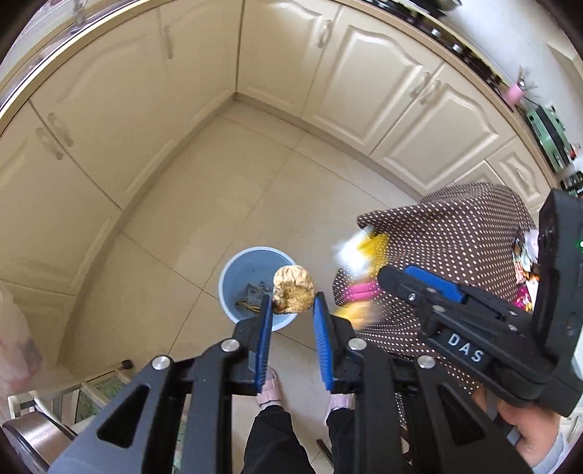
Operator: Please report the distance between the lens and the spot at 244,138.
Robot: 1035 mm
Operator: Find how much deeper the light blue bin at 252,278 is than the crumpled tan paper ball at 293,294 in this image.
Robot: 668 mm
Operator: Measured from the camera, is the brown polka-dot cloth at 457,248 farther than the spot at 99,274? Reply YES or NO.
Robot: NO
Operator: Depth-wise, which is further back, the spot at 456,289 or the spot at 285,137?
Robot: the spot at 285,137
